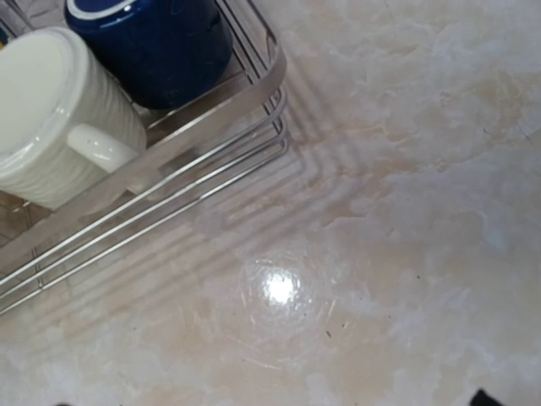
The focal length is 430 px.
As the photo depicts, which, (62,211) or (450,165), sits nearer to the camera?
(62,211)

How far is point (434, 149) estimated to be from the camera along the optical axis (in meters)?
0.262

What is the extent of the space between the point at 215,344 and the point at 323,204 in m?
0.110

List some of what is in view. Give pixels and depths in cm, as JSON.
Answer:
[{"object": "cream mug", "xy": [59, 111], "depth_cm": 20.4}]

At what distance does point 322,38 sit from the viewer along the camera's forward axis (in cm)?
31.1

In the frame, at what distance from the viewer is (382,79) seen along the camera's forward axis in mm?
287

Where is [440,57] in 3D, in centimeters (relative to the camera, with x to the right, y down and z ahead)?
(12.2, -10.3, 28.2)

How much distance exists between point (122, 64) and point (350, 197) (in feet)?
0.531

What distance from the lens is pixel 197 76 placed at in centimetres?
27.1

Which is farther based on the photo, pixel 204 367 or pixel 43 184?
pixel 204 367

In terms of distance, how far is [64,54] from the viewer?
21.8 centimetres

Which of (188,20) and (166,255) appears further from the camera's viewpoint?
(166,255)

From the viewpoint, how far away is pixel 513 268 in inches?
8.95

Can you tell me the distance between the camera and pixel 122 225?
26.5cm

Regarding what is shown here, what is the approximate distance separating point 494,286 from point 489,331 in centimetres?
2.6

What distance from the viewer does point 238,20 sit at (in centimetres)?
33.7

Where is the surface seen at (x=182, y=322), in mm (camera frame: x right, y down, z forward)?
(-54, 76, 268)

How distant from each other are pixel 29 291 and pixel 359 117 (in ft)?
0.913
